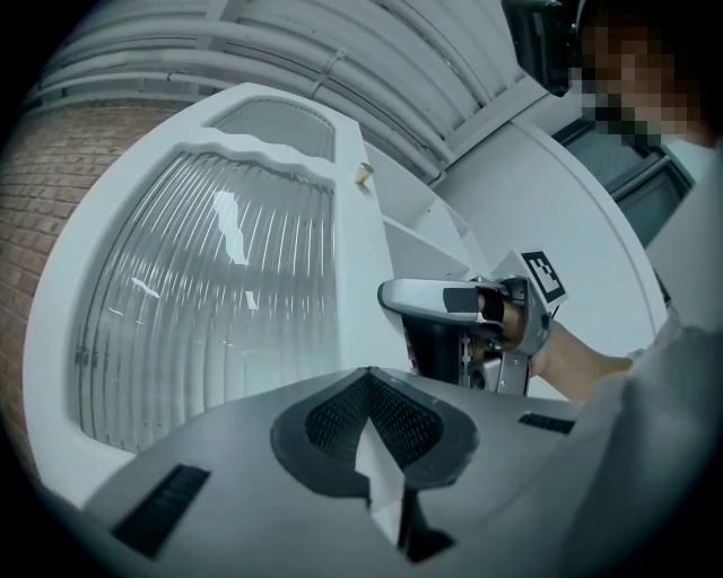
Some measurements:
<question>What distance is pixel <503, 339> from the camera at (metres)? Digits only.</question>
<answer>0.122</answer>
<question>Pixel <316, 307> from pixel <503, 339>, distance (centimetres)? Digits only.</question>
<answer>16.4</answer>
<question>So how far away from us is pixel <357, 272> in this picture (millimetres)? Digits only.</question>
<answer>143</answer>
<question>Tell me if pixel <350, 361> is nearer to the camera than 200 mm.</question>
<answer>yes</answer>
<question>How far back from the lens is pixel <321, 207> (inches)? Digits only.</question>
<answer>6.5</answer>
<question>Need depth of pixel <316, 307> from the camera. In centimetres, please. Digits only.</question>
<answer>13.5</answer>
